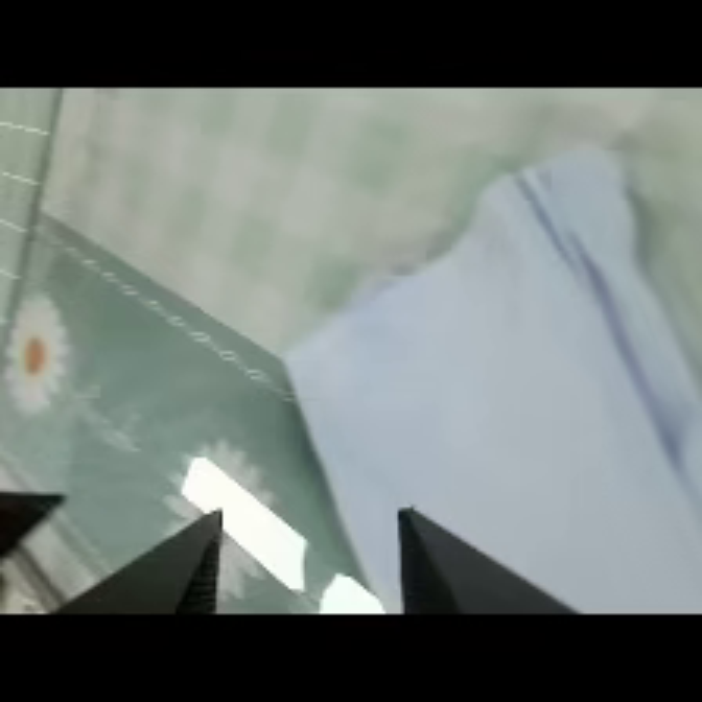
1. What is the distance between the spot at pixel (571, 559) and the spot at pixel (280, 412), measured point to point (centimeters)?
about 21 centimeters
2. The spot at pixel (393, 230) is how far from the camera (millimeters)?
about 405 millimeters
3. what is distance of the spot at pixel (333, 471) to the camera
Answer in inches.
about 18 inches
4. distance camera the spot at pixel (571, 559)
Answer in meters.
about 0.36 meters
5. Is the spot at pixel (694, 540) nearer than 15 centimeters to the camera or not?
nope
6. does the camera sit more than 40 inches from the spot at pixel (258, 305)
nope
